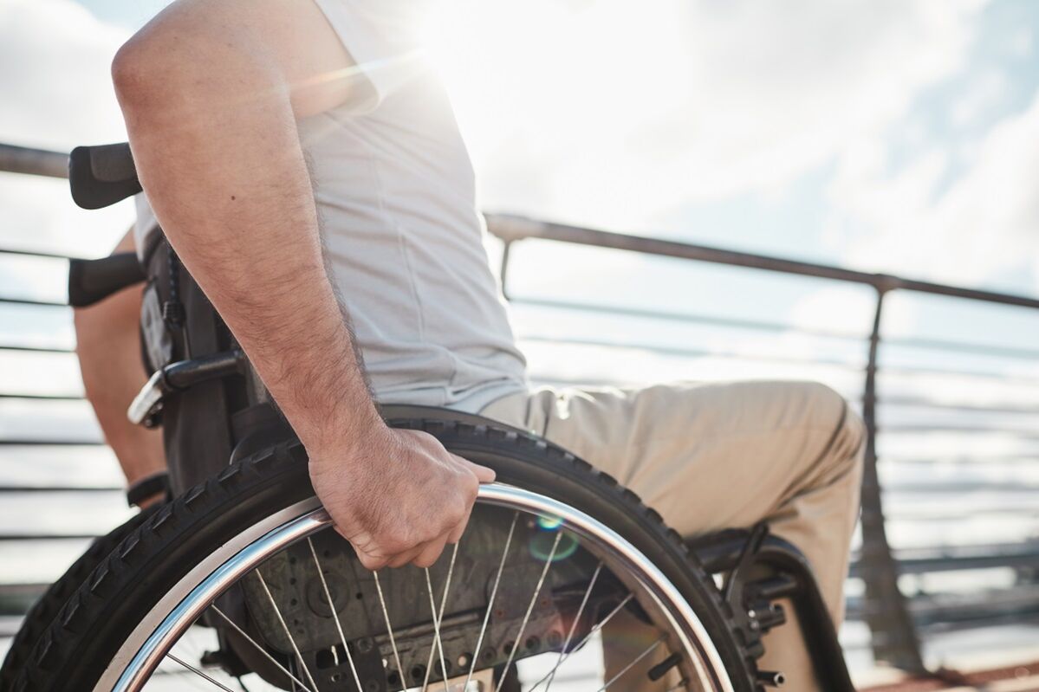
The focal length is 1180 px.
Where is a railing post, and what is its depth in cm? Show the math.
Position in the image: (876, 544)
Endpoints: (876, 287), (894, 665)
Size in pixels = sqrt((894 - 876)^2 + (665 - 287)^2) = 378 px
Real size ≈ 100.0 cm
Depth = focal length * real size / size in pixels = 1180 * 100.0 / 378 = 312.2 cm
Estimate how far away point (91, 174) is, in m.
1.21
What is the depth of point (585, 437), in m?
1.49
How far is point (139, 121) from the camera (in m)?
1.06
